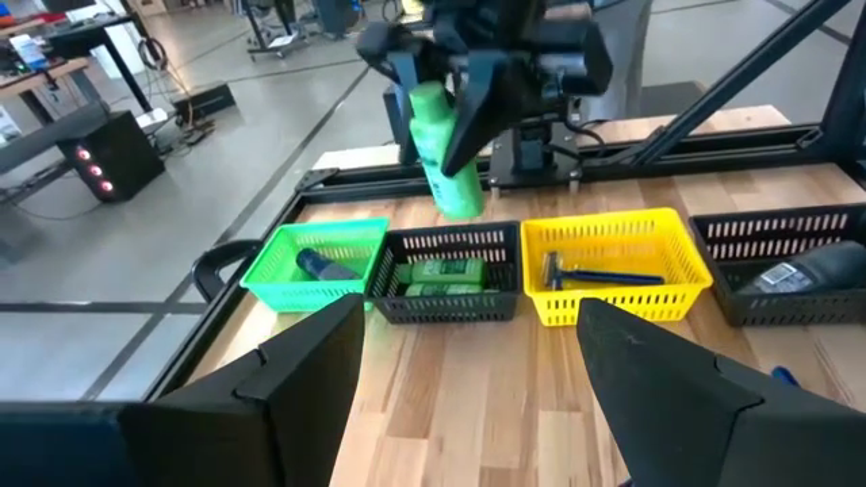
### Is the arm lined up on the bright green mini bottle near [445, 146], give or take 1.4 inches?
yes

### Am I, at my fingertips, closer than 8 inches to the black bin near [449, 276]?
no

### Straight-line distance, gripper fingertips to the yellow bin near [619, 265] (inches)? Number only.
15.8

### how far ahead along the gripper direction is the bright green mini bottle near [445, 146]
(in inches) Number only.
7.6

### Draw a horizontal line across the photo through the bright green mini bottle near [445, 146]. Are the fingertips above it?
no

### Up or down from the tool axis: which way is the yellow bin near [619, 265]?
down

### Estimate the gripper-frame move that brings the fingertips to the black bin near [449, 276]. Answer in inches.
right 0.1, down 5.3, forward 13.2

